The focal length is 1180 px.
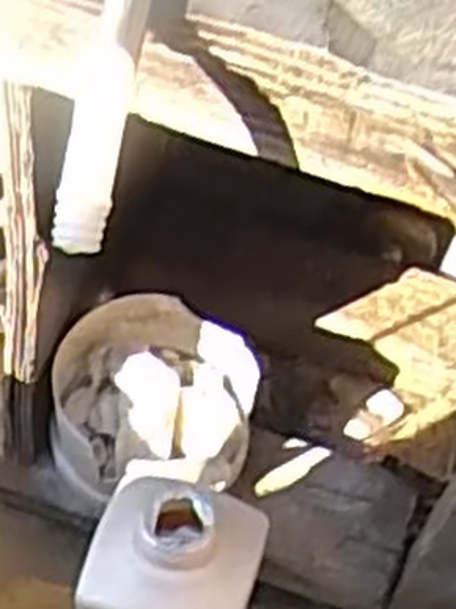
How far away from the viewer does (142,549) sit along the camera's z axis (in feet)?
1.730

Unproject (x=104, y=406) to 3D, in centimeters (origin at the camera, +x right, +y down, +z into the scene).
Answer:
(-7.7, 6.4, 72.5)

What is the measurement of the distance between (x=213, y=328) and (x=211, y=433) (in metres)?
0.067

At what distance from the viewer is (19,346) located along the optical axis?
631mm

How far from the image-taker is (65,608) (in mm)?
745

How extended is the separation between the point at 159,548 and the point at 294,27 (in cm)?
23.7

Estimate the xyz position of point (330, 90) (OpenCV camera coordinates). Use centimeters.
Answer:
(3.6, -7.4, 42.2)

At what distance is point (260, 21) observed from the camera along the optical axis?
0.425m

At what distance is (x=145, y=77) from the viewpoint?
1.503 feet

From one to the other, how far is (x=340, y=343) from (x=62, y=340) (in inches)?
9.29

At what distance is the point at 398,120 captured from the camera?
433 millimetres

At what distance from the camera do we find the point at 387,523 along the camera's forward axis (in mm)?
725

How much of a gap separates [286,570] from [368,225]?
28.2 cm

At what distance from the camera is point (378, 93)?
1.360 feet

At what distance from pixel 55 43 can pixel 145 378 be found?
11.31 inches

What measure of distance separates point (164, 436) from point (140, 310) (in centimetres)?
8.6

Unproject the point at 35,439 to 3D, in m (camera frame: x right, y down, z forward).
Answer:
(-0.120, 0.084, 0.725)

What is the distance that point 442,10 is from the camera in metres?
0.399
